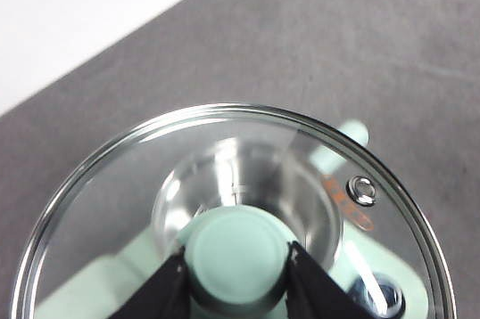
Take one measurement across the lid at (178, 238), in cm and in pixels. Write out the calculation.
Actual size: about 15.3 cm
Opposite edges: (31, 238), (434, 238)
Size in the image = 434 - 31 = 403 px
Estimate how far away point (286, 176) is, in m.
0.179
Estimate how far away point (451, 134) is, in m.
0.551
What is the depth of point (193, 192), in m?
0.178
